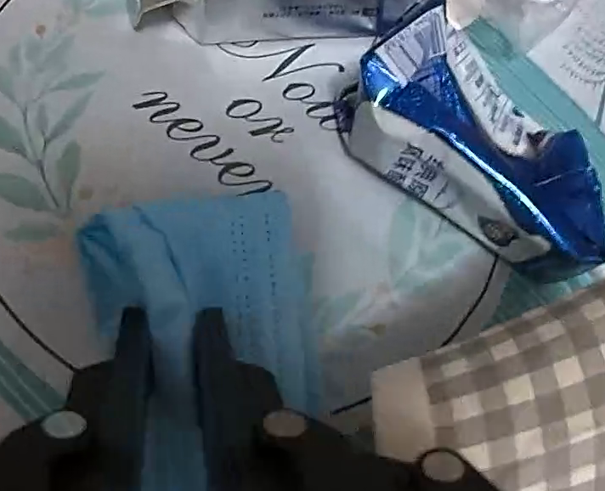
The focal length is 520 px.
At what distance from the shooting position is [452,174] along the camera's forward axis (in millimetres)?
155

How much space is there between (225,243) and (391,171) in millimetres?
64

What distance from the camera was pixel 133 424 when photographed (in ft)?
0.271

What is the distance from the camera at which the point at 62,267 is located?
0.138 metres

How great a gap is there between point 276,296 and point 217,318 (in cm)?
2.1

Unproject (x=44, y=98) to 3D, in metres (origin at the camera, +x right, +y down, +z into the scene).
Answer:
(-0.083, -0.048, 0.150)

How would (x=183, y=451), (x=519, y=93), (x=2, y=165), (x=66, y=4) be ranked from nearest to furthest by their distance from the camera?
(x=183, y=451), (x=2, y=165), (x=66, y=4), (x=519, y=93)

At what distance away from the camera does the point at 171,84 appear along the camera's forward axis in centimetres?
16.4

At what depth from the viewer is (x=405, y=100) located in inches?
5.74

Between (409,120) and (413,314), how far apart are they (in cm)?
6.0

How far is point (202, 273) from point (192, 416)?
0.034 meters

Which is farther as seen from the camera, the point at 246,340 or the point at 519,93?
the point at 519,93

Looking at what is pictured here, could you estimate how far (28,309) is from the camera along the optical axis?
13.2cm

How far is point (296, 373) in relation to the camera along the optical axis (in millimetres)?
131

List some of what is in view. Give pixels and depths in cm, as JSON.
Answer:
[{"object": "blue mask", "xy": [193, 256], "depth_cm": 12.4}]

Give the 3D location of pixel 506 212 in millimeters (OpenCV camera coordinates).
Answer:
(65, -9, 156)

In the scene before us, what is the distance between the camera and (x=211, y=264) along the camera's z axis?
0.126 m

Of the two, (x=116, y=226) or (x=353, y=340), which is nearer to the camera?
(x=116, y=226)
